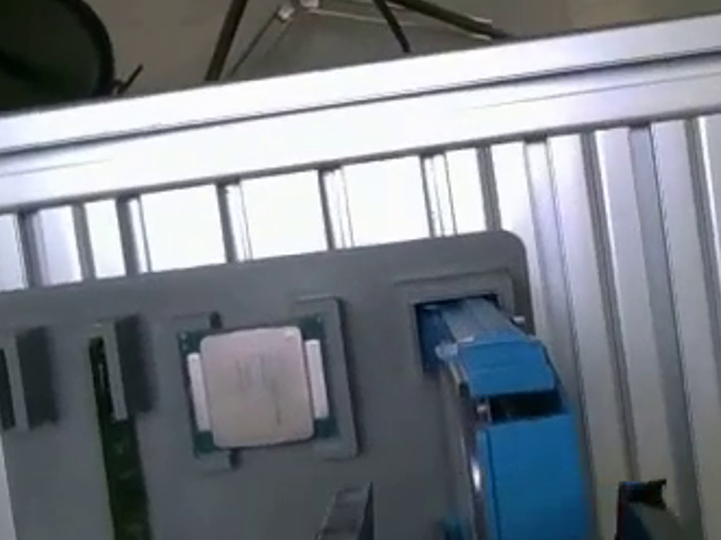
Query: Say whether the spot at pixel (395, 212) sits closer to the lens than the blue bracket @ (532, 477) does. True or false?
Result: false
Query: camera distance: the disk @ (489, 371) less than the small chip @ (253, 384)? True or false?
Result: true
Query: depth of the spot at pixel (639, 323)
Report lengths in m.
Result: approx. 0.329 m
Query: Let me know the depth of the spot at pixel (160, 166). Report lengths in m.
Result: approx. 0.338 m
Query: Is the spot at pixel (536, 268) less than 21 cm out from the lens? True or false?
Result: false
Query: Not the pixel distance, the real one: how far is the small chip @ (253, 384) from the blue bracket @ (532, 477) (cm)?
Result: approx. 16.4 cm
